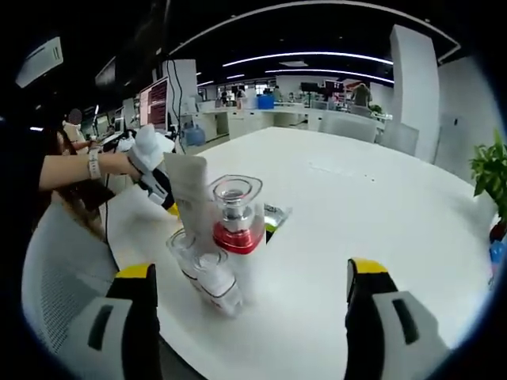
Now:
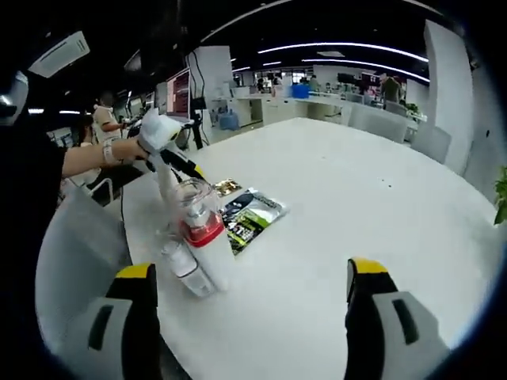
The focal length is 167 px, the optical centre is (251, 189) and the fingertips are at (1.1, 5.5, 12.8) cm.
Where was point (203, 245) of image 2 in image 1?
[249, 251]
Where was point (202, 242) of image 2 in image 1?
[247, 248]
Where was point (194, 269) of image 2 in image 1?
[233, 283]
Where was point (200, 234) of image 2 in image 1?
[245, 239]
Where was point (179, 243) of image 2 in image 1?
[216, 254]
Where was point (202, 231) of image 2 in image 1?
[247, 235]
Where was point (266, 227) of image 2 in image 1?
[274, 232]
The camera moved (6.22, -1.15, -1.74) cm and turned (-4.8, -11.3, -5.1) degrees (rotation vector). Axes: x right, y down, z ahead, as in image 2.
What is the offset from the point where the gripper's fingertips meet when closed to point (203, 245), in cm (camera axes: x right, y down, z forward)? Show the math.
Same point in image 1: (249, 251)
Lens distortion: small
Corrected for the turn = (249, 251) rotated by (4.8, 11.3, 5.1) degrees = (277, 237)
Parallax in x = 277 - 203 = 74 px
Pixels from centre = 277 - 251 = 26 px
Depth = (focal length * move right - pixels from centre * move ahead) / parallax = (167 * 6.22 - 26 * (-1.74)) / 74 = (1038.74 - (-45.24)) / 74 = 1083.98 / 74 = 14.6 cm
Right of the camera: about -4.5 cm
Down from the camera: about 5.2 cm
Offset = (right, down, depth) - fingertips = (-4.5, 5.2, 14.6) - (1.1, 5.5, 12.8) = (-5.6, -0.3, 1.8) cm
Between the fingers? no
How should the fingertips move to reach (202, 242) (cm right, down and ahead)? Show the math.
Same point in image 1: (247, 248)
Lens distortion: small
Corrected for the turn = (247, 248) rotated by (4.8, 11.3, 5.1) degrees = (275, 234)
Parallax in x = 275 - 202 = 73 px
Pixels from centre = 275 - 251 = 24 px
Depth = (focal length * move right - pixels from centre * move ahead) / parallax = (167 * 6.22 - 24 * (-1.74)) / 73 = (1038.74 - (-41.76)) / 73 = 1080.5 / 73 = 14.8 cm
Right of the camera: about -4.7 cm
Down from the camera: about 5.0 cm
Offset = (right, down, depth) - fingertips = (-4.7, 5.0, 14.8) - (1.1, 5.5, 12.8) = (-5.8, -0.5, 2.0) cm
Between the fingers? no
